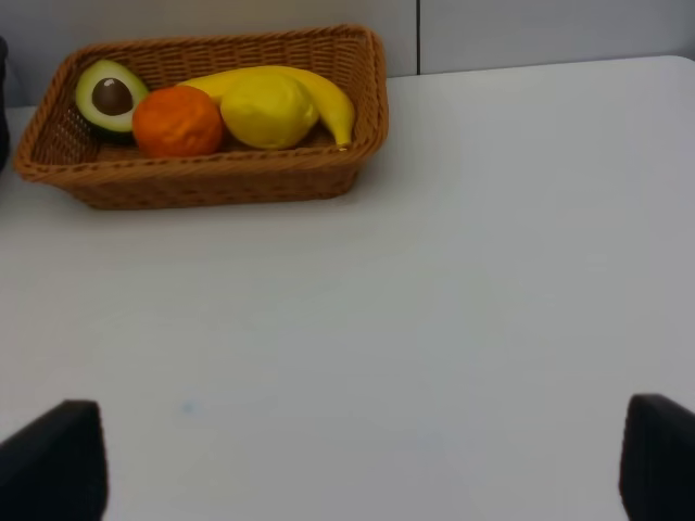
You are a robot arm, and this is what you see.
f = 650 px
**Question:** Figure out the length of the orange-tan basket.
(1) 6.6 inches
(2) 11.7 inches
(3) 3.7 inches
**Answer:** (2)

